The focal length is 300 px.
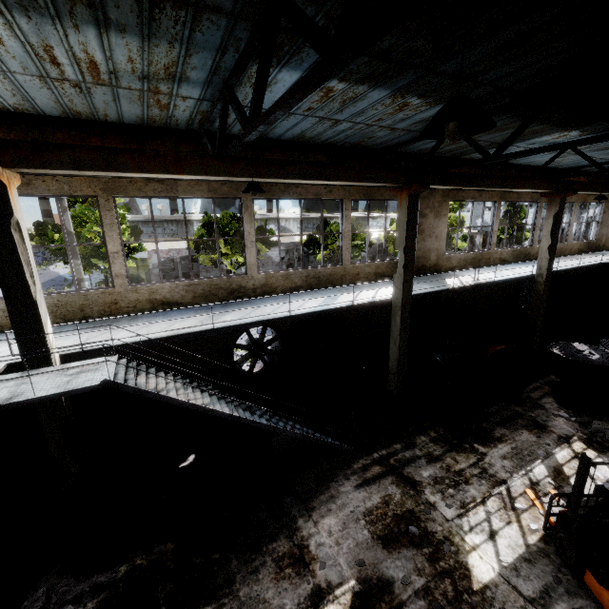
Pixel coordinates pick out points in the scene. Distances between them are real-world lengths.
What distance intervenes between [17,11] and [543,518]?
43.7 ft

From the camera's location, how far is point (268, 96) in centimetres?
702

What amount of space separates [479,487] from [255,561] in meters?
5.81

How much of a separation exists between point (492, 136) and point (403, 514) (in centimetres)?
1243

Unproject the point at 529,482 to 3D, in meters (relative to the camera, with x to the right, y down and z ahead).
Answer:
(5.92, 4.70, 8.02)

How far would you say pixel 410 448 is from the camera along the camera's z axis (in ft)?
30.6

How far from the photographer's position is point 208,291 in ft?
34.1

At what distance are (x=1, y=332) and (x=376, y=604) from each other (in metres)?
10.9

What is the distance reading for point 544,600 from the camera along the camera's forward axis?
219 inches

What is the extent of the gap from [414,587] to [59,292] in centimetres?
1104

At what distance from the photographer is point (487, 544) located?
21.4 feet

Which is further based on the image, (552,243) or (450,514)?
(552,243)

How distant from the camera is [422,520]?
23.2 feet

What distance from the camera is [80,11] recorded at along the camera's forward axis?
4.16 m

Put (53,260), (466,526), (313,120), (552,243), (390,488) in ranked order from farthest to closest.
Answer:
1. (53,260)
2. (552,243)
3. (313,120)
4. (390,488)
5. (466,526)

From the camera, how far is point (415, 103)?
303 inches

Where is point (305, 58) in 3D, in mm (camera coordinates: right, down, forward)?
(26, -4443, 5500)

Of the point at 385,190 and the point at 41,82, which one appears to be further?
the point at 385,190

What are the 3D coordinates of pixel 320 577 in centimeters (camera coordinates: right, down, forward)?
(31, 538, 601)

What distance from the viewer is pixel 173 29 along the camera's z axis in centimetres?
458

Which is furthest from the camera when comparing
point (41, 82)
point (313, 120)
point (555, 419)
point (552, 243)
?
point (552, 243)

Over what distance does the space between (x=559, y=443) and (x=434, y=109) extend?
10.5 metres

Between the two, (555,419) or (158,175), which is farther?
(555,419)
